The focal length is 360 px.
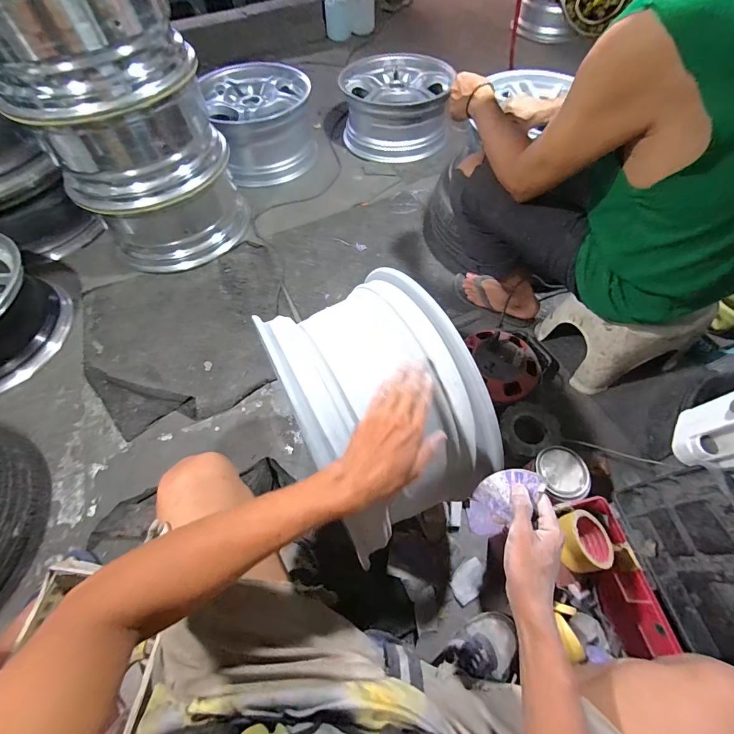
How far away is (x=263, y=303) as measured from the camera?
1021 millimetres

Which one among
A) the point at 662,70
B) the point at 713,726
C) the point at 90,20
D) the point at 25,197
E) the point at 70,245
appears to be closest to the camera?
the point at 713,726

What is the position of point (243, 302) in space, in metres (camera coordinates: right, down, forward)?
(-0.349, -0.183, 1.019)

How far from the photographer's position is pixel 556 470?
687mm

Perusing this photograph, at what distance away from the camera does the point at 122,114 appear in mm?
791

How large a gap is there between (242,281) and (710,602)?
3.825ft

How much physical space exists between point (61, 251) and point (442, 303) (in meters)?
1.256

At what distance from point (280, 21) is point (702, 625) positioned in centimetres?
242.1

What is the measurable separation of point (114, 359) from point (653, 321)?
1228 mm

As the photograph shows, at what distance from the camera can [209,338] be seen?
3.148ft

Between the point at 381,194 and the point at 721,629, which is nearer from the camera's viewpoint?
the point at 721,629

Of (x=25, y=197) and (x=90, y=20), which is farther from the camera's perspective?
(x=25, y=197)

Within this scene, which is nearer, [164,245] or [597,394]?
[597,394]

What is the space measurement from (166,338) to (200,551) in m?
0.722

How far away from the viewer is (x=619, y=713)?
37.3 centimetres

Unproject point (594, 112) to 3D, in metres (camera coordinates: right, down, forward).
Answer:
(0.297, -0.332, 0.469)

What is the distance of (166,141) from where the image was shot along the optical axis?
2.819ft

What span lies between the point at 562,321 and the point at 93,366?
120.6 centimetres

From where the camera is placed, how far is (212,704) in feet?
1.217

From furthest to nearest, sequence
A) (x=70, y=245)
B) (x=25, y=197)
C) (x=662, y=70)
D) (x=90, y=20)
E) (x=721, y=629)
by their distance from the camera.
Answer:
(x=70, y=245) → (x=25, y=197) → (x=90, y=20) → (x=721, y=629) → (x=662, y=70)

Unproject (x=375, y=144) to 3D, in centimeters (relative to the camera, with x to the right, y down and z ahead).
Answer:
(3.1, -82.9, 134.2)

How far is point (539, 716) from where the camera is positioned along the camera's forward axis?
0.336 metres

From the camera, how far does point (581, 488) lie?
0.676 m
